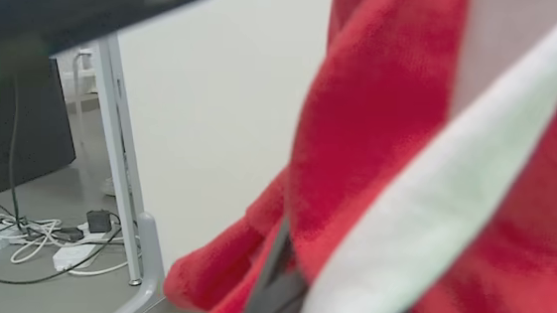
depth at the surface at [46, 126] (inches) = 87.2
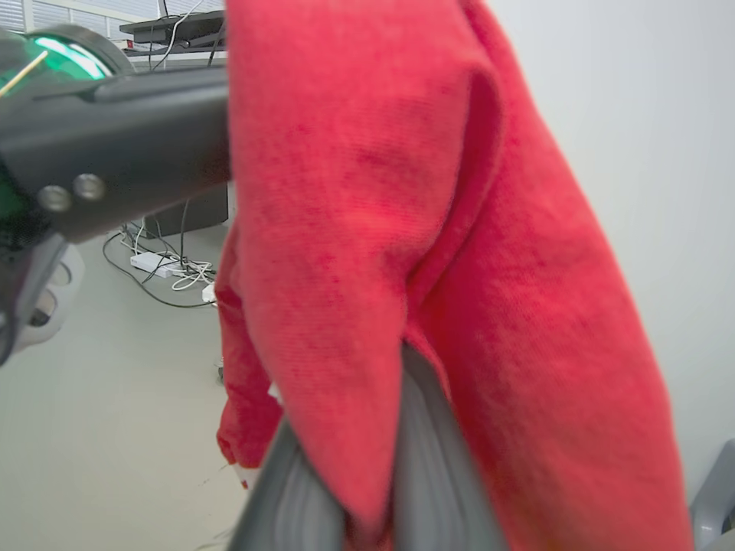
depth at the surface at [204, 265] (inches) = 59.9
